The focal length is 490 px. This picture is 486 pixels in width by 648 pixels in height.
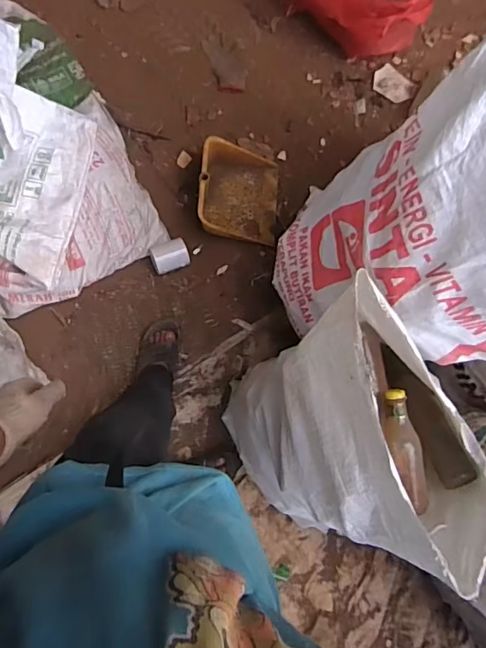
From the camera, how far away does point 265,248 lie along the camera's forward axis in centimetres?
150.7

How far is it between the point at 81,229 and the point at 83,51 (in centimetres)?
63.8

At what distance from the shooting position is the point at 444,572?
693mm

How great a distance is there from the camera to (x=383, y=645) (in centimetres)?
136.3

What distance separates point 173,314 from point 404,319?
0.77 meters

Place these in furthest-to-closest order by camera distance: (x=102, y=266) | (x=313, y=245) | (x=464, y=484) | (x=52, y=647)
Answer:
1. (x=102, y=266)
2. (x=313, y=245)
3. (x=464, y=484)
4. (x=52, y=647)

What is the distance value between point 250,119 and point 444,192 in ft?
3.20

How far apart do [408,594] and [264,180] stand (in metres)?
1.29

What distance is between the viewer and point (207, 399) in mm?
1411

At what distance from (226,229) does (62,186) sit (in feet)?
1.59

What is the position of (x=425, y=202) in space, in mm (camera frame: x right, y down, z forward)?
(296, -198, 794)

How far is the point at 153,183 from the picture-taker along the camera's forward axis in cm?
147.3

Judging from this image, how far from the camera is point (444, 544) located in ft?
2.64

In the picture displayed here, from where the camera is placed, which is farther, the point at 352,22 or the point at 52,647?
the point at 352,22

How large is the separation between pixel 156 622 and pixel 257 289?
1.25 m

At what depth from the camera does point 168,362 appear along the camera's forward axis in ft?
4.43

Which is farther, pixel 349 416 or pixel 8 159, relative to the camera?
pixel 8 159

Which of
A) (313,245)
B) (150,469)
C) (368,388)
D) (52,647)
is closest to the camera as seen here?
(52,647)

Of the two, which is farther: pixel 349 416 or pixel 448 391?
pixel 448 391

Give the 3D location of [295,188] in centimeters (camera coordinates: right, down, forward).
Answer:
(16.9, -43.5, 156.6)

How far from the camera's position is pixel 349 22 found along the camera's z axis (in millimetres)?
1487

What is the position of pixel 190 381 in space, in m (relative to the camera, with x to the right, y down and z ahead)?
(-0.152, 0.164, 1.408)

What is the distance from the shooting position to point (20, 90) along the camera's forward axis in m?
1.18
